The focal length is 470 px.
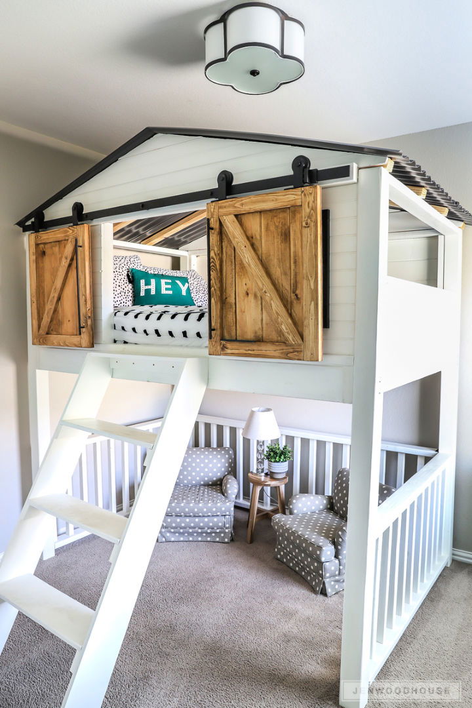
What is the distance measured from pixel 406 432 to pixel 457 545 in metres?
0.77

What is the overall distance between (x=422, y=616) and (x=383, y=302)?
1785mm

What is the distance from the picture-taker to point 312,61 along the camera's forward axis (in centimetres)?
213

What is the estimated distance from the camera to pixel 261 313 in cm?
187

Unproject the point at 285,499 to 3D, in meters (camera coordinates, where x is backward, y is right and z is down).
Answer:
(-3.76, 0.40, 1.17)

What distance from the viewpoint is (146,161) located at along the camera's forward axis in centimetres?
228

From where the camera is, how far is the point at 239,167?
1956mm

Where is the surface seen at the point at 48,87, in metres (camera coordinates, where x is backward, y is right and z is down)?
(-2.39, -0.96, -1.36)

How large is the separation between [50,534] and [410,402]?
8.16ft

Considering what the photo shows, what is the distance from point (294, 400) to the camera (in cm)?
366

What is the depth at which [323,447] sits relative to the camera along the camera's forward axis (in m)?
3.51

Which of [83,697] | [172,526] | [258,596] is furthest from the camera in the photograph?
[172,526]

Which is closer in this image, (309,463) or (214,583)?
(214,583)

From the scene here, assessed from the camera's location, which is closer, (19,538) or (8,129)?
(19,538)

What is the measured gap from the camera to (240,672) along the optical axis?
80.8 inches

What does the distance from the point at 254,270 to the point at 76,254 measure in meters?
1.13

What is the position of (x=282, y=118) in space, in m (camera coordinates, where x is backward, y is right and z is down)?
(-2.82, 0.28, -1.41)

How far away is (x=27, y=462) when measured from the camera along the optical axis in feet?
10.2

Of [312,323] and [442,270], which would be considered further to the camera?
[442,270]

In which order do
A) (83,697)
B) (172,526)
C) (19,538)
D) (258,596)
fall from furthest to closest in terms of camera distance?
(172,526) > (258,596) > (19,538) > (83,697)

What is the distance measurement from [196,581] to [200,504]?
1.76 feet

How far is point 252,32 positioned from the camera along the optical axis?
5.63 ft

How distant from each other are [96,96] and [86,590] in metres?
2.70
